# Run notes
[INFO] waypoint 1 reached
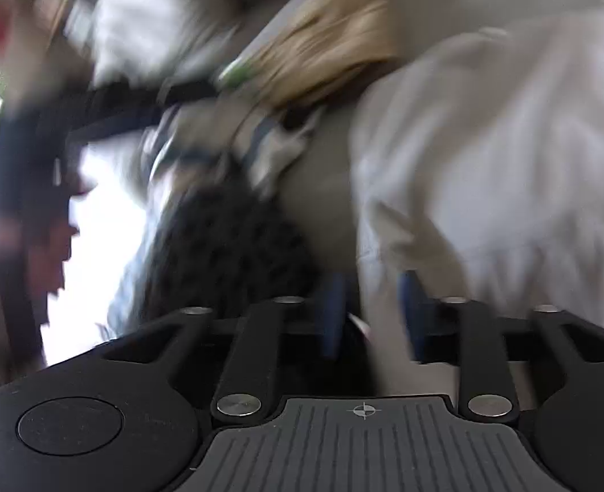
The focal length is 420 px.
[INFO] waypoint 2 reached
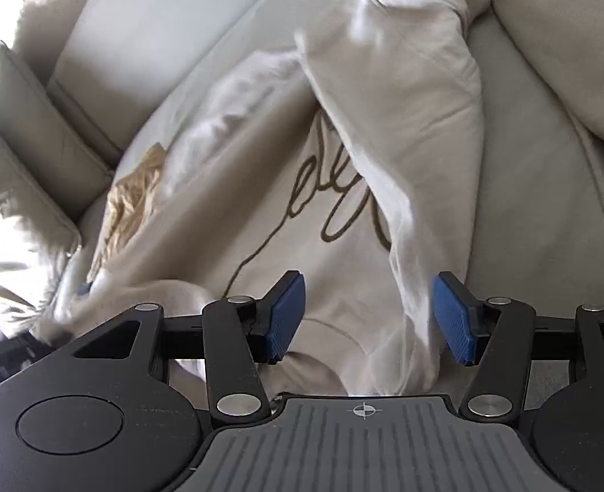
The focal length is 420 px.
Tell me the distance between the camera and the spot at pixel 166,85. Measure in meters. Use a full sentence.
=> In this image, the depth of the spot at pixel 166,85 is roughly 0.755 metres.
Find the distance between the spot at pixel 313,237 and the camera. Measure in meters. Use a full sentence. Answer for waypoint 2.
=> Measured from the camera, the spot at pixel 313,237 is 0.245 metres away.
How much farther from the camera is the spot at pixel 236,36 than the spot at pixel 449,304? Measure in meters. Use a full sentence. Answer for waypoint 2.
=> Subtracting the depth of the spot at pixel 449,304 from that of the spot at pixel 236,36 gives 0.430 metres.
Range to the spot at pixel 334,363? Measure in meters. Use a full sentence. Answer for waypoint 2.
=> The spot at pixel 334,363 sits 0.195 metres from the camera.
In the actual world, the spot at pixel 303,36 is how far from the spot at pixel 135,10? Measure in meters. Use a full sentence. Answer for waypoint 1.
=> The spot at pixel 303,36 and the spot at pixel 135,10 are 0.880 metres apart.
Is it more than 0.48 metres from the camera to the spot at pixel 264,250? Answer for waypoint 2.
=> No.
